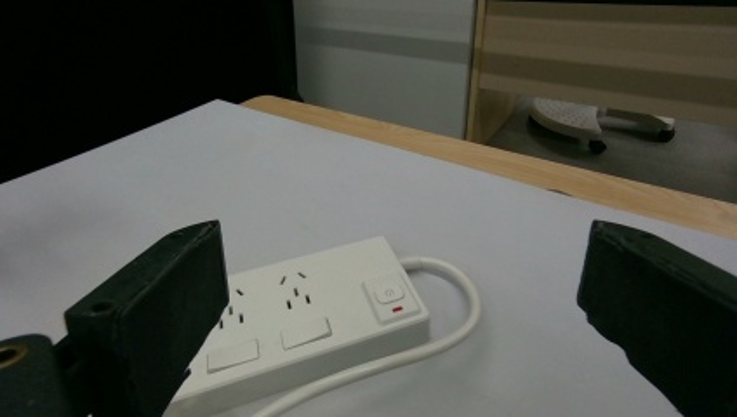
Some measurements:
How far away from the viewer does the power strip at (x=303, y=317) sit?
9.4 inches

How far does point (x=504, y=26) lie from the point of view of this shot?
50.2 inches

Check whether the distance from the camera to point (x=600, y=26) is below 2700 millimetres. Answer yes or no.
yes

